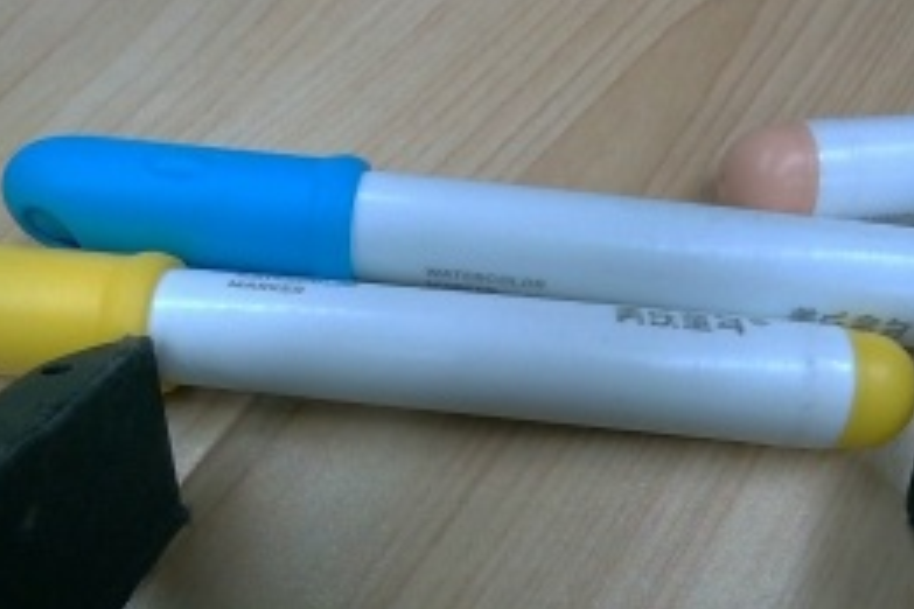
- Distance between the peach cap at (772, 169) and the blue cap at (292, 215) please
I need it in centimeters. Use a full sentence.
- Measured point to point, the peach cap at (772, 169) and the blue cap at (292, 215) are 6.2 centimetres apart.
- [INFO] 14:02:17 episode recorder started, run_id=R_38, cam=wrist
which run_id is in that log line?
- The run_id is R_38.
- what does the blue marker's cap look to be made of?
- Plastic, by the look of it
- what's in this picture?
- A wrist or gripper camera view of a blue-capped marker and a yellow-capped marker side by side, with the pinkish end of another at the right and a dark gripper finger at lower left.
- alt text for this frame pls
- Watercolor markers with white barrels lying on a wood-grain surface.
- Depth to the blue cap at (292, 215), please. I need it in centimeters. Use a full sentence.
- Relative to the camera, the blue cap at (292, 215) sits at a depth of 9.3 centimetres.
